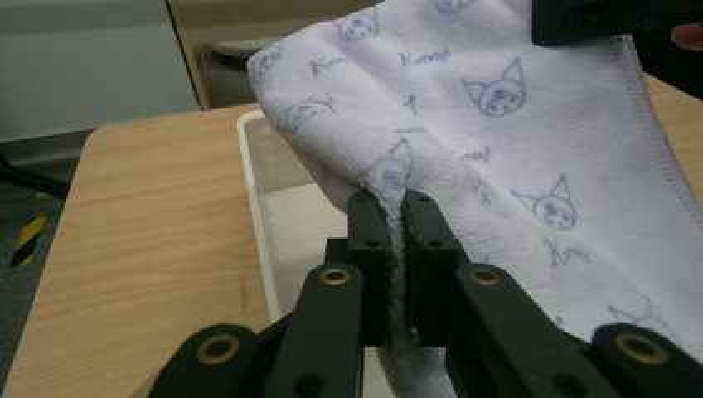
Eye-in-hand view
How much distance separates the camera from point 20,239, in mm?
1038
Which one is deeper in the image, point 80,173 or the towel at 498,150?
point 80,173
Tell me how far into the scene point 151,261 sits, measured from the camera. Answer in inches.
11.6
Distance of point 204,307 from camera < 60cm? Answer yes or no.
Yes
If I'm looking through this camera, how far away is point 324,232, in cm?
31.7
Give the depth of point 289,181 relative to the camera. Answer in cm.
35.0
